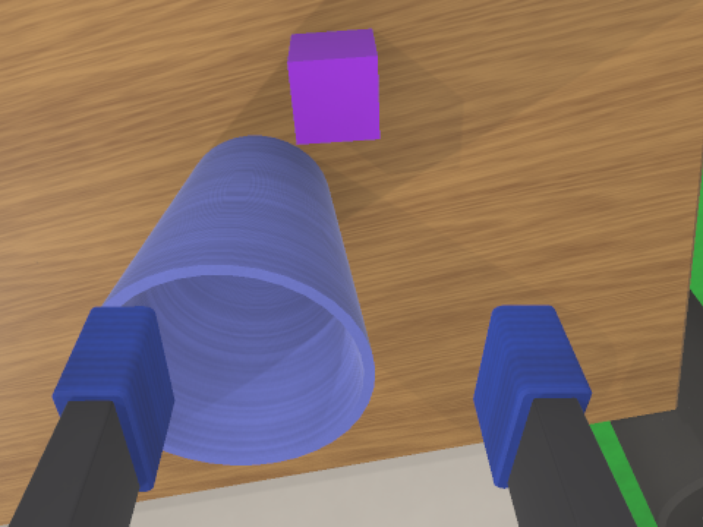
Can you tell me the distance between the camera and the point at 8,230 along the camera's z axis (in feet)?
0.788

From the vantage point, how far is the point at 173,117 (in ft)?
0.703

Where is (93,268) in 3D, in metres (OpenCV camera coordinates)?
(-0.107, 0.002, 0.253)

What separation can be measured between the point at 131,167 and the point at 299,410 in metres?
0.109

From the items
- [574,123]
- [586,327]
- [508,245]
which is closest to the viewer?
[574,123]

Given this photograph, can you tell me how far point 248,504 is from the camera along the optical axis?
73.0 centimetres

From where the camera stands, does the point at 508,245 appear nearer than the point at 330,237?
No

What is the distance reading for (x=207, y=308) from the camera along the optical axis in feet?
0.717

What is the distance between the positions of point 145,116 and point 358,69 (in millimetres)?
81

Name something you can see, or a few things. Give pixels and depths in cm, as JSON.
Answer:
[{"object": "cup", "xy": [252, 333], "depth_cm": 21.9}, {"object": "block", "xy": [334, 87], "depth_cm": 18.3}]

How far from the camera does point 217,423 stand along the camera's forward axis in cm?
19.1

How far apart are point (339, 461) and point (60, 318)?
0.533ft

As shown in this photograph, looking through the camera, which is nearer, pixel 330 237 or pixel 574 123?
pixel 330 237

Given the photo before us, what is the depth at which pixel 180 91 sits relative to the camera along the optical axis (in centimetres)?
20.9

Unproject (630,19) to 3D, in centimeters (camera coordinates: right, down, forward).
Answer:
(8.9, -7.8, 20.0)

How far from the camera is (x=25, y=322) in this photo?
26.9 centimetres

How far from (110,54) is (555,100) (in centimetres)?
15.1

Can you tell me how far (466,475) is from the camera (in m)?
0.692
